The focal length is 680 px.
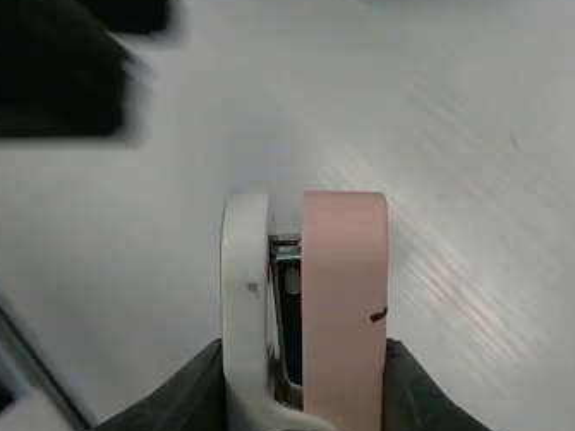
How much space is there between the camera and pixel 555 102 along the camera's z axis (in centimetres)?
30.9

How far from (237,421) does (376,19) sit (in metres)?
0.271

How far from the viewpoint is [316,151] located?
13.38 inches

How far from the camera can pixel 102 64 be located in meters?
0.103

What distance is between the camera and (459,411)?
0.097 meters

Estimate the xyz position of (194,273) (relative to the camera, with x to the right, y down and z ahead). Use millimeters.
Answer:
(-46, 30, 342)

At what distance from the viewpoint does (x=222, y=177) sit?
35.3 centimetres

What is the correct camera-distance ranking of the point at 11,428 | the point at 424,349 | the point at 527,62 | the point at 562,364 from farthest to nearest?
the point at 11,428
the point at 527,62
the point at 424,349
the point at 562,364

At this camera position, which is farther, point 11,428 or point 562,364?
point 11,428

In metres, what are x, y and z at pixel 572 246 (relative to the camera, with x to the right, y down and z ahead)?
(0.125, 0.014, 0.287)

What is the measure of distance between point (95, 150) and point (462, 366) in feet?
0.753

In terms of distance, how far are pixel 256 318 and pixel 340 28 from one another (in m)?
0.264

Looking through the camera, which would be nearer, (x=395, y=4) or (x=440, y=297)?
(x=440, y=297)

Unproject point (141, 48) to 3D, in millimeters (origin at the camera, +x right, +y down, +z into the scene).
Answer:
(-81, -93, 393)

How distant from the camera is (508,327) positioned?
0.286 metres

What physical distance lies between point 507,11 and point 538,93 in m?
0.047

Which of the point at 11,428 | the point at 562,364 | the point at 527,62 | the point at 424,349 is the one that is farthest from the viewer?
the point at 11,428

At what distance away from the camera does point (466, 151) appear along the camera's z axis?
0.316 metres

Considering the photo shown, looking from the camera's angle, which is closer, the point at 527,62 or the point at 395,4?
the point at 527,62

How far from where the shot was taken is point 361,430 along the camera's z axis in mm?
127

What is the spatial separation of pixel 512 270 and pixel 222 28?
0.670 ft

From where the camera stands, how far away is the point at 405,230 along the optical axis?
0.313 meters

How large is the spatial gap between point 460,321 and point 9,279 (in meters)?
0.244
